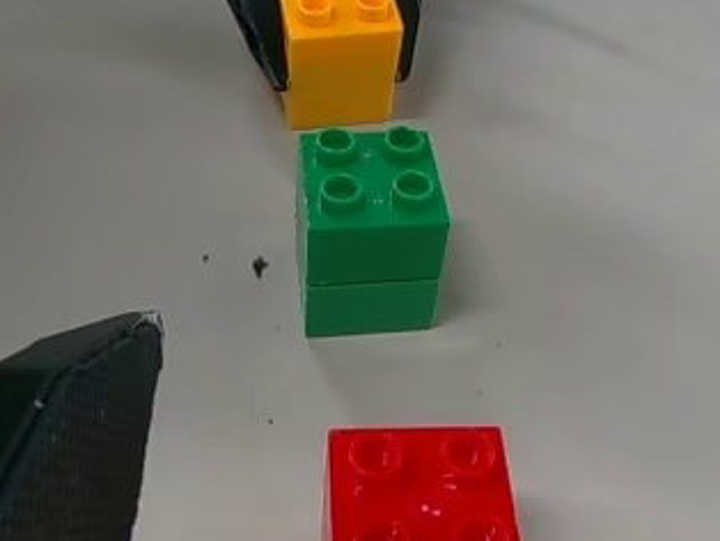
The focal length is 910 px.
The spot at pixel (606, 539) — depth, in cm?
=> 19
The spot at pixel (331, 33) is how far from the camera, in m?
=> 0.23
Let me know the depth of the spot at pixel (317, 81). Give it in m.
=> 0.25
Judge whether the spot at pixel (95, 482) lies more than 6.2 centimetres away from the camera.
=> Yep
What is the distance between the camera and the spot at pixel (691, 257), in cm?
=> 24
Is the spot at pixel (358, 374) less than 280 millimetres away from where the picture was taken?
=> Yep
